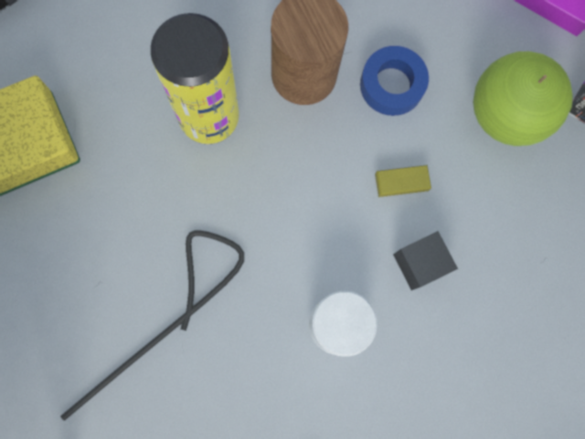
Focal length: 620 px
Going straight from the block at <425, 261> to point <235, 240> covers 158 mm.
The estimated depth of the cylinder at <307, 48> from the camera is 469 mm.
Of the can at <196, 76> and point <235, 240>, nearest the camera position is the can at <196, 76>.
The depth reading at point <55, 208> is 529 mm.
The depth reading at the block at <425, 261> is 495 mm.
